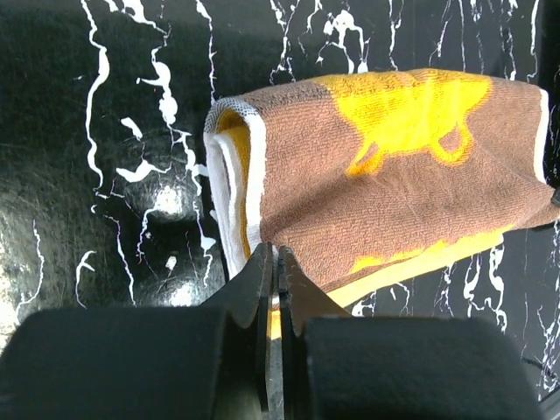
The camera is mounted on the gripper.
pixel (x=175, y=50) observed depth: 6.4 in.
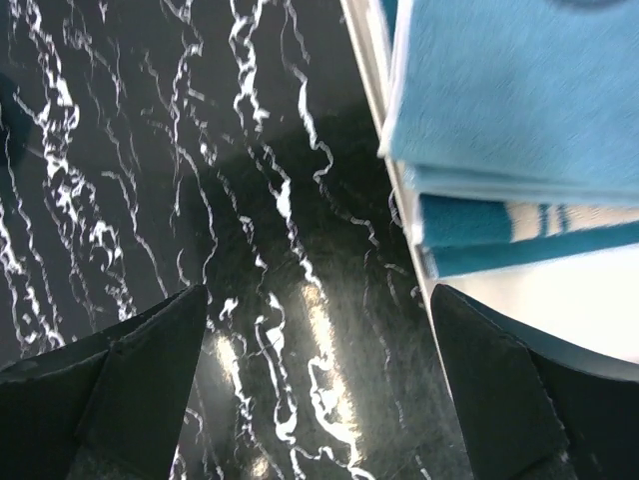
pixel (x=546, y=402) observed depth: 2.9 in.
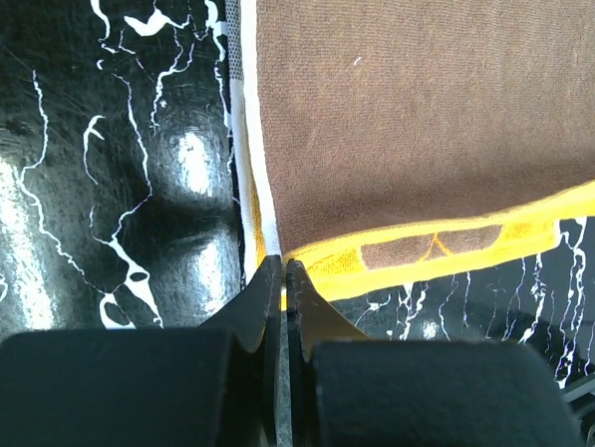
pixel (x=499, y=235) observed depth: 10.4 in.
